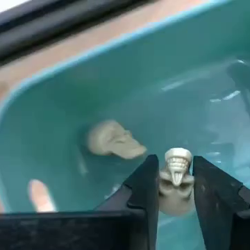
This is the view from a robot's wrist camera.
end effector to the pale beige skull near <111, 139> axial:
2.0 cm
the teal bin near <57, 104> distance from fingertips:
6.4 cm
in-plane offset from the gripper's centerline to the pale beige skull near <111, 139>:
left: 3.5 cm; up: 0.6 cm
